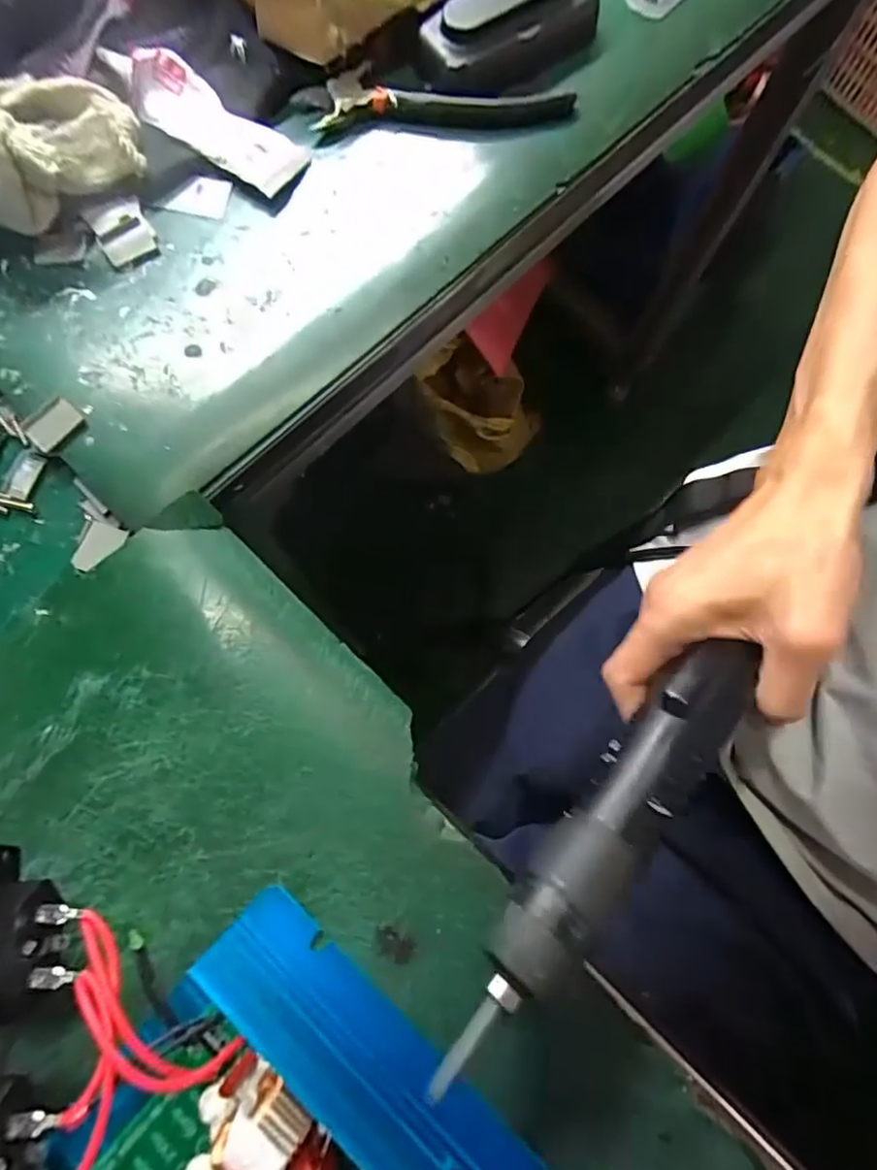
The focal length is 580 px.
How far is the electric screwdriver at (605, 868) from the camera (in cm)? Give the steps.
Opposite edges: (740, 642), (429, 1095)
Physical size across the line of sight ≈ 21.6 cm
Size in pixels = √((740 - 429)² + (1095 - 642)²) = 549 px
Distance from the camera = focal length × physical size / size in pixels = 580 × 21.6 / 549 = 22.8 cm
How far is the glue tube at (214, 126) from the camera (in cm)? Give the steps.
Opposite edges: (100, 47), (289, 183)
Physical size across the line of sight ≈ 12.2 cm
Size in pixels = √((289 - 100)² + (183 - 47)²) = 233 px
Distance from the camera = focal length × physical size / size in pixels = 580 × 12.2 / 233 = 30.4 cm
